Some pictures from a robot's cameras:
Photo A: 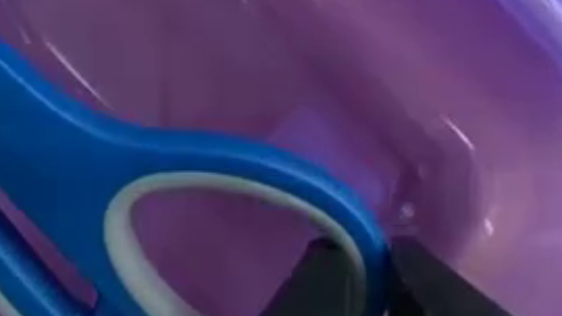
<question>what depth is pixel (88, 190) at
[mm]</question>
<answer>Around 101 millimetres.</answer>
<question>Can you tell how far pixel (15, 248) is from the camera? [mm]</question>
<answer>Around 105 millimetres.</answer>
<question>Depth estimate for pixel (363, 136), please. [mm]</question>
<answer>Around 136 millimetres.</answer>
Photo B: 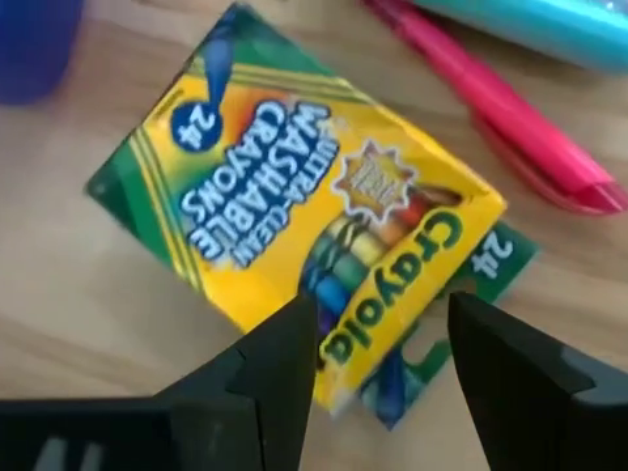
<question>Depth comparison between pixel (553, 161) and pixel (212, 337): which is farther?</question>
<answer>Pixel (212, 337).</answer>
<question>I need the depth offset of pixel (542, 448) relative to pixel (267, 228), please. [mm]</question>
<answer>Around -51 millimetres.</answer>
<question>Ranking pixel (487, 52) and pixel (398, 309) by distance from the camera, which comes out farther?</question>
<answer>Pixel (487, 52).</answer>
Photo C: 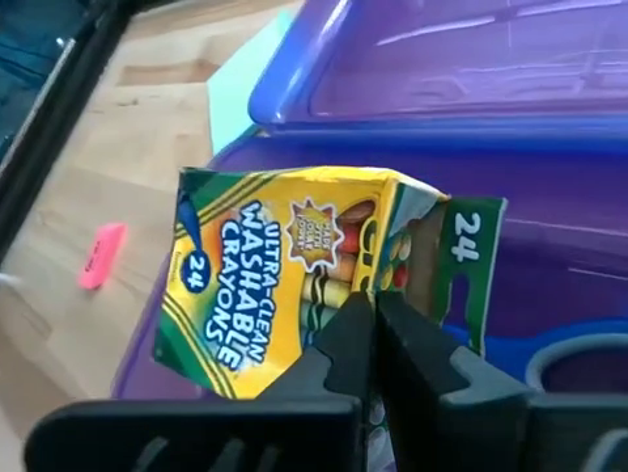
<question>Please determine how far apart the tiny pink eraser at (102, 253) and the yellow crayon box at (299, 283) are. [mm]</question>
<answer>Around 240 millimetres.</answer>
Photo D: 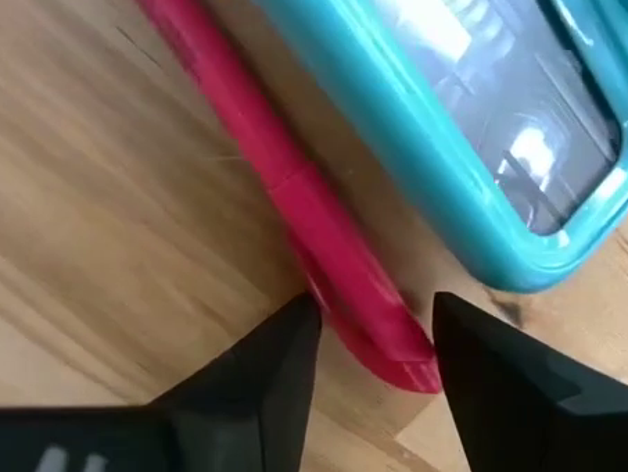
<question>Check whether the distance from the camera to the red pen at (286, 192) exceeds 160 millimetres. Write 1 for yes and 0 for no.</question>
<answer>0</answer>
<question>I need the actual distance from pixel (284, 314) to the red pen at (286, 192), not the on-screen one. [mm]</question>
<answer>Around 25 millimetres.</answer>
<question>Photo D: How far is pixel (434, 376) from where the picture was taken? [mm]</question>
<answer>Around 106 millimetres.</answer>
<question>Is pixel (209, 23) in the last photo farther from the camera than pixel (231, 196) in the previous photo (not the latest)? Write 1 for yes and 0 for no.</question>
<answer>0</answer>
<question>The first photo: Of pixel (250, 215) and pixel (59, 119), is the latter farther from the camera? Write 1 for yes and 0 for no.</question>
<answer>0</answer>
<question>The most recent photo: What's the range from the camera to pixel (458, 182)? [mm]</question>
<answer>Around 70 millimetres.</answer>
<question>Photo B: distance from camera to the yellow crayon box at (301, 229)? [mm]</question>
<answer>Around 111 millimetres.</answer>
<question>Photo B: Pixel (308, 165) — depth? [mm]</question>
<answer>Around 112 millimetres.</answer>
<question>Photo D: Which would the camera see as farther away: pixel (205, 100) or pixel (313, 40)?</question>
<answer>Pixel (205, 100).</answer>
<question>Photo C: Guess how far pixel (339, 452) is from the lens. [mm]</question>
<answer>Around 35 millimetres.</answer>
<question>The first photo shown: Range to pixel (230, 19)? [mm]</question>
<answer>Around 133 millimetres.</answer>
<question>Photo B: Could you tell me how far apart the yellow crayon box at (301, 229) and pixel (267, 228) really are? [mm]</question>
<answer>Around 9 millimetres.</answer>
